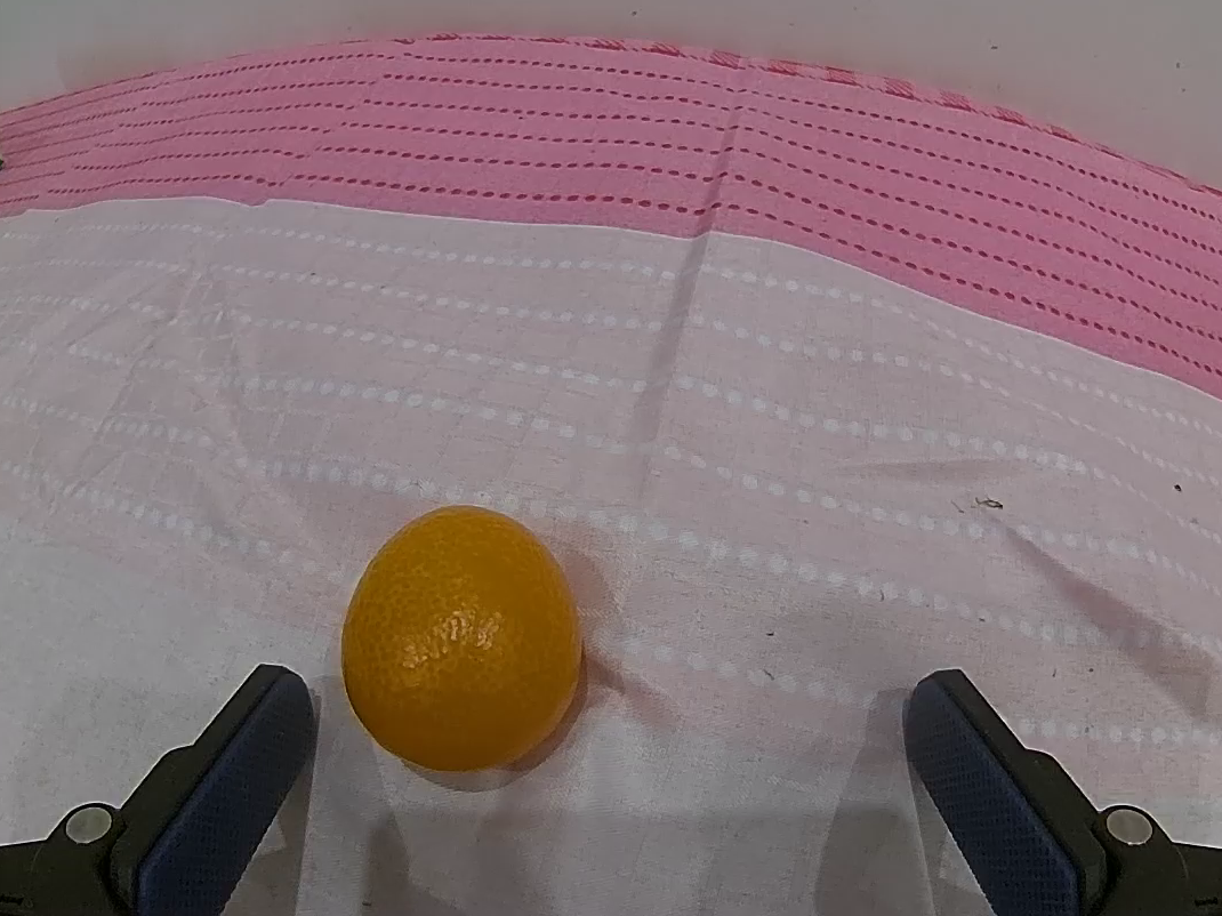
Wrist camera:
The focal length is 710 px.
How broad is the loose orange in mm? A rough figure will do. Answer: 35 mm
